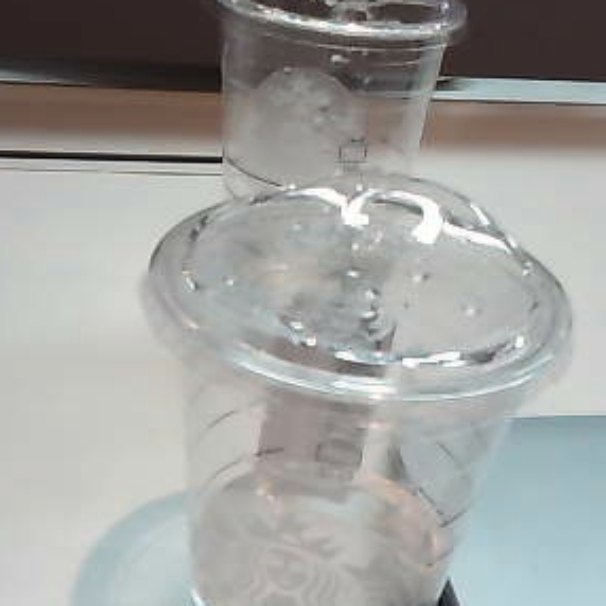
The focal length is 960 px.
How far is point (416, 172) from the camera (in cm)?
61.3
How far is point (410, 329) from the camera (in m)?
0.195
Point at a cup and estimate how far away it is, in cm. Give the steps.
Position in the image: (333, 43)
Edge pixels: (223, 78), (441, 57)
Span in the image = √((441 − 223)² + (78 − 57)²) = 219 px
Physical span ≈ 7.9 cm
Depth = focal length × physical span ÷ span in the image = 960 × 7.9 ÷ 219 = 34.6 cm
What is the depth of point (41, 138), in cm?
59.4
